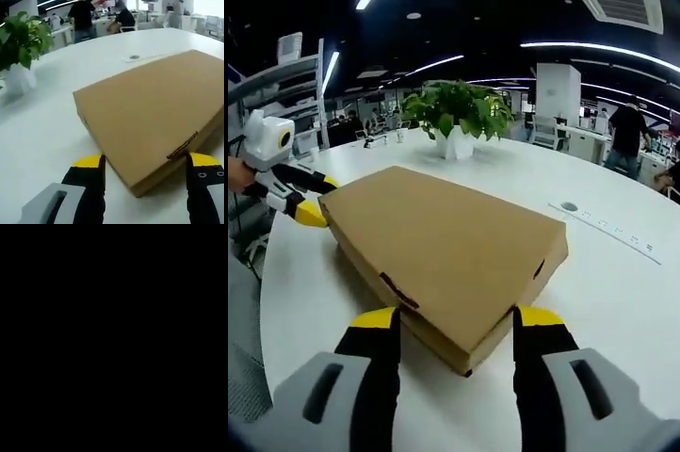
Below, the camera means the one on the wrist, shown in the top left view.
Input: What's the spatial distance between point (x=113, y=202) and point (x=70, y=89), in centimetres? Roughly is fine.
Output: 33
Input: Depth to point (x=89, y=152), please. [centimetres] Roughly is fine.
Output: 22
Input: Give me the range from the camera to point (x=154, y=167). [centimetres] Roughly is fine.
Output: 9
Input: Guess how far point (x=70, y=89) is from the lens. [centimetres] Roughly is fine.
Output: 39
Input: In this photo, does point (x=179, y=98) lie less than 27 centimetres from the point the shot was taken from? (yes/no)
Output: Yes
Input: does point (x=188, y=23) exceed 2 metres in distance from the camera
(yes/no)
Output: Yes
